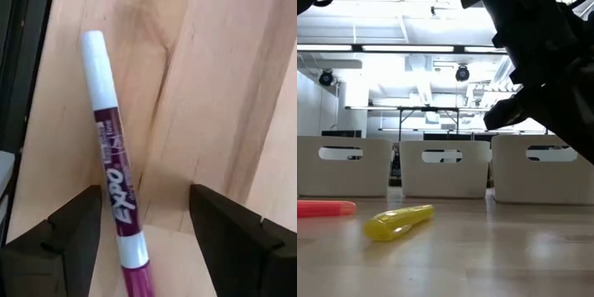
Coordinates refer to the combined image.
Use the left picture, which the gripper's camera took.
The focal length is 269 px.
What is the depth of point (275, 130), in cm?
9.3
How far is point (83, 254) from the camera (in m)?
0.076
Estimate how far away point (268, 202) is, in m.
0.097
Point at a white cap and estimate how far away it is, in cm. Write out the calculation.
Position in the image: (99, 72)
Edges: (90, 31), (105, 108)
Span in the image = √((105 − 90)² + (108 − 31)²) = 78 px
Real span ≈ 2.6 cm
Depth = focal length × real span ÷ span in the image = 269 × 2.6 ÷ 78 = 9.0 cm
